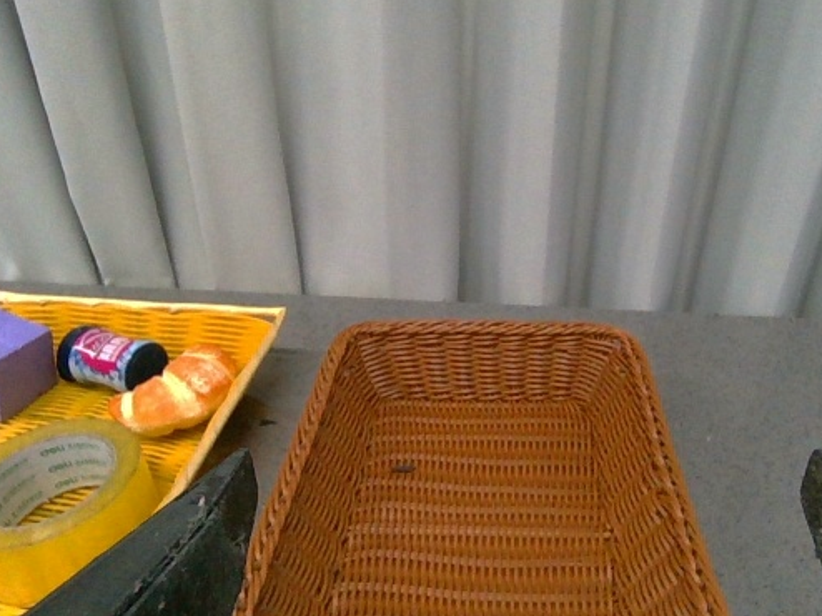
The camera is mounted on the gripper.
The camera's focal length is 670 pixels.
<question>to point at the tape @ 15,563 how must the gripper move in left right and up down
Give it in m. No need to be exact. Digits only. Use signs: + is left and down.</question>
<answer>[0.26, 0.23]</answer>
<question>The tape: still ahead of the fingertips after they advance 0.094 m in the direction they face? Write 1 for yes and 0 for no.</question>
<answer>1</answer>
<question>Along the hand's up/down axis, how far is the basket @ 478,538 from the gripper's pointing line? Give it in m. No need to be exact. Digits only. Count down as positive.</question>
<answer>0.27</answer>
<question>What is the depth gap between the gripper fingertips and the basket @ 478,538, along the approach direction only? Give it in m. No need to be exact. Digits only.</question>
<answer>0.22</answer>
